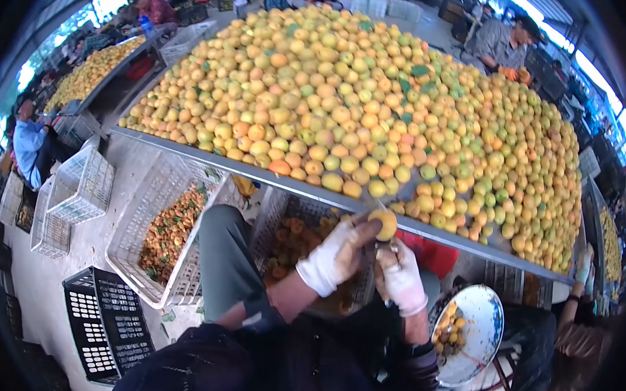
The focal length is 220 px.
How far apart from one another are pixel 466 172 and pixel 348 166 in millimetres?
331

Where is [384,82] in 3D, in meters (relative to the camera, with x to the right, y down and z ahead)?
(0.206, -0.323, 0.543)

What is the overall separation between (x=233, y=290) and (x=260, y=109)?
425 millimetres

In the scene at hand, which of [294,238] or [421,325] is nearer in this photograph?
[421,325]

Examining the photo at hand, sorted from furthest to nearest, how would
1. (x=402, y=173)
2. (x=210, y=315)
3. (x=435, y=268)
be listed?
(x=435, y=268) > (x=402, y=173) > (x=210, y=315)

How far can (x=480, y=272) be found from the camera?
802mm

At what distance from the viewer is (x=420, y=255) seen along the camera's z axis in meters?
0.842

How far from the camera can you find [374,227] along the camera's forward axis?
0.899 ft

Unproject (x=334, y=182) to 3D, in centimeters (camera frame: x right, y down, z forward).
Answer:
(4.7, -2.9, 47.4)

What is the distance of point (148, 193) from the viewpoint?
689 mm

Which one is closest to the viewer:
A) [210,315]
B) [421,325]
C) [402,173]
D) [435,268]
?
[421,325]

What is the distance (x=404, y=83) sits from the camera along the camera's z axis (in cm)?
54.0

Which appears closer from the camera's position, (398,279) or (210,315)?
(398,279)

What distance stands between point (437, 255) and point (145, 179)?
1213 mm

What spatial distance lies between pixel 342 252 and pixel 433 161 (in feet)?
1.363

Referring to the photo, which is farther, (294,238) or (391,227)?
(294,238)

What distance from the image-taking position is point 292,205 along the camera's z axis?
0.926m

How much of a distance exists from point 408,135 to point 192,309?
100.9 centimetres

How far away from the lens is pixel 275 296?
28.6cm

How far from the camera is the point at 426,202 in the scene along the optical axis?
456 millimetres

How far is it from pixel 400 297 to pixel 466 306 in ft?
1.882

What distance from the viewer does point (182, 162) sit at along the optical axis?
831 mm

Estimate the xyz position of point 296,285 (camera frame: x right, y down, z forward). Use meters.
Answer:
(-0.024, 0.130, 0.295)
